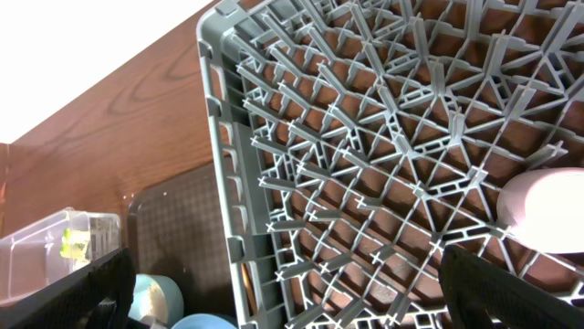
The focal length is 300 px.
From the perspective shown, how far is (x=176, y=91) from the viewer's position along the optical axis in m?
0.586

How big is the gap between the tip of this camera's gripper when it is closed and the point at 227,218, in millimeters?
270

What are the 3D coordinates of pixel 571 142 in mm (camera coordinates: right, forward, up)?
(270, 281, 20)

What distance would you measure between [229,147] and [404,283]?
273 mm

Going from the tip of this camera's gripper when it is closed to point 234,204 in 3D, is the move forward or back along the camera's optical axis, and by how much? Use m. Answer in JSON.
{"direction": "forward", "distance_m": 0.278}

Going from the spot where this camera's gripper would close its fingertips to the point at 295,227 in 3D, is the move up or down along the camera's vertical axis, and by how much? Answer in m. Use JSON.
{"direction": "down", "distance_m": 0.048}

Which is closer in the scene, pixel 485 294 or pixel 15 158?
pixel 485 294

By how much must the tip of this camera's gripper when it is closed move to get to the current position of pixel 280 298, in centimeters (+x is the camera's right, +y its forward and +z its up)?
(-1.1, 29.7, -14.5)

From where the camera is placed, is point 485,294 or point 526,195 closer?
point 485,294

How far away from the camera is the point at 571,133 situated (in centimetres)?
27.7

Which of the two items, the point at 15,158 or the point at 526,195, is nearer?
the point at 526,195

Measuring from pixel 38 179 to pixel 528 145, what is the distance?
1062 millimetres

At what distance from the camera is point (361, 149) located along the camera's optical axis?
0.375 meters

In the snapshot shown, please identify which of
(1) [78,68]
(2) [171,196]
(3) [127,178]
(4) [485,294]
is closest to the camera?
(4) [485,294]

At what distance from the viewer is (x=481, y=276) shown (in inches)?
2.84

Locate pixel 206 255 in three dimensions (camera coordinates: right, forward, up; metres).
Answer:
(-0.134, 0.481, -0.150)

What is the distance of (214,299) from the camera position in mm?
459

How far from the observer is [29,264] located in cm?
67.8

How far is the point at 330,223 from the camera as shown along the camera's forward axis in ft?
1.251

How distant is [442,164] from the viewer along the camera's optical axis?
327 millimetres

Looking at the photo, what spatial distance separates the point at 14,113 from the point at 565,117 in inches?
45.46

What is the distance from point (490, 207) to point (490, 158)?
0.052 m

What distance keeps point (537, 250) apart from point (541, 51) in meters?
0.198

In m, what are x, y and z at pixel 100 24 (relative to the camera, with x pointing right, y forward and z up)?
(-0.373, 0.581, 0.274)

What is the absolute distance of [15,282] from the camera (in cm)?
65.5

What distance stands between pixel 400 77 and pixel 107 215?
1.896 feet

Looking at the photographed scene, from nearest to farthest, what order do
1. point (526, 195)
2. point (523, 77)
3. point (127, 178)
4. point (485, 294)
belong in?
point (485, 294), point (526, 195), point (523, 77), point (127, 178)
